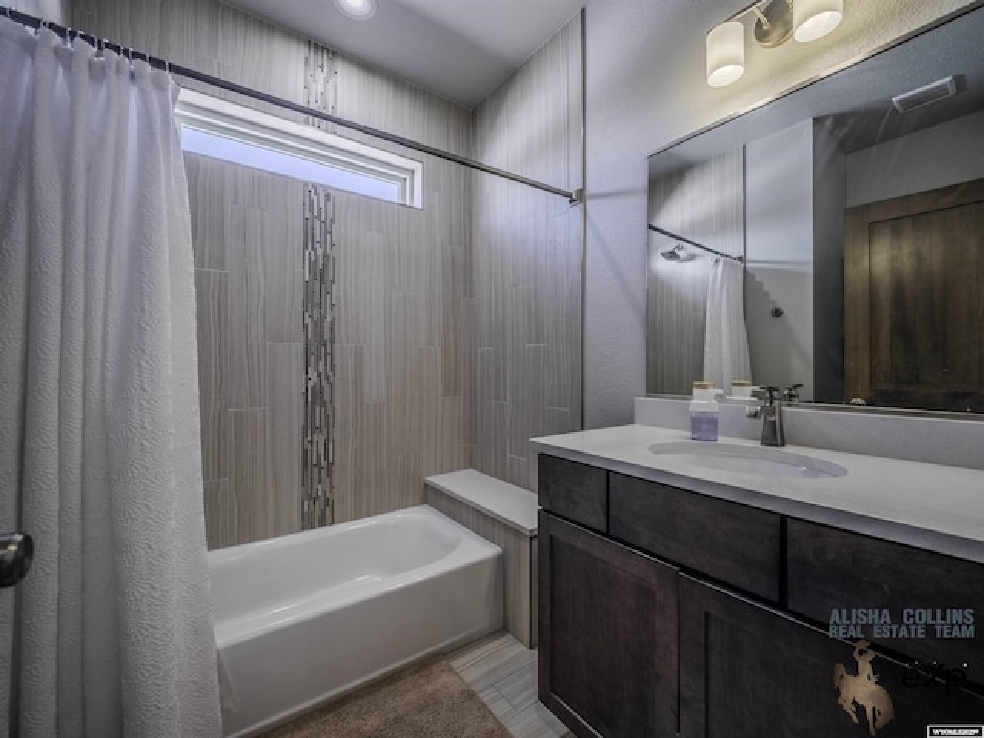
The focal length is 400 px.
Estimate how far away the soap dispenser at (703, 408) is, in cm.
125.2
